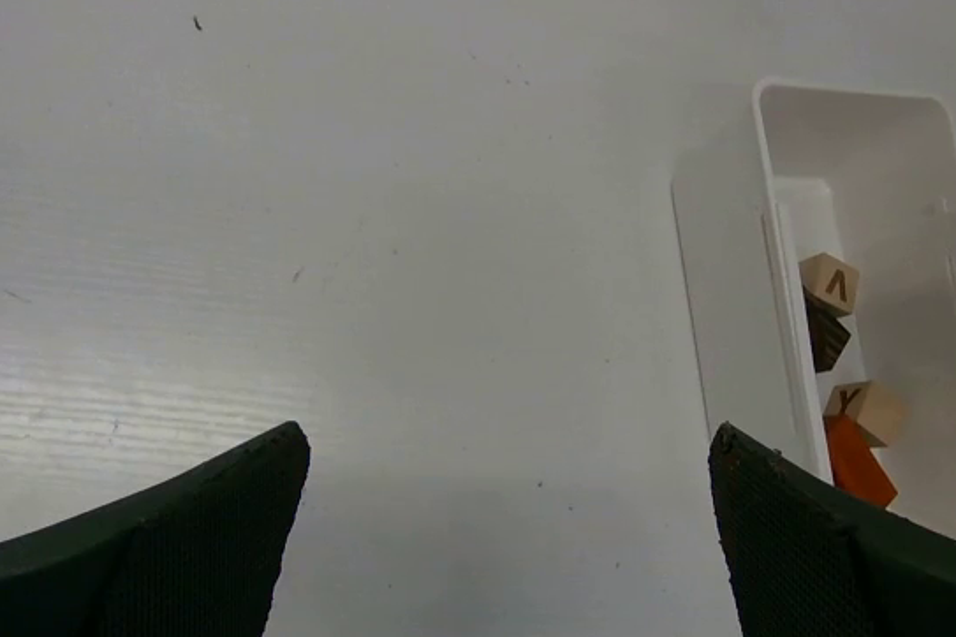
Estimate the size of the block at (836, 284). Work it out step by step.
True size ≈ 3.9 cm
Endpoints: (804, 259), (855, 299)
Size in pixels = sqrt((855 - 804)^2 + (299 - 259)^2) = 65 px
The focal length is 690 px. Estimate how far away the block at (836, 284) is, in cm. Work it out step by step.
Depth = focal length * true size / size in pixels = 690 * 3.9 / 65 = 41.4 cm
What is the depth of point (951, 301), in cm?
39.3
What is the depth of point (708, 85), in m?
0.45
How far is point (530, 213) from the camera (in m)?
0.39
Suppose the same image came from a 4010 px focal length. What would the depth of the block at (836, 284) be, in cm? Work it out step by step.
Depth = focal length * true size / size in pixels = 4010 * 3.9 / 65 = 240.6 cm
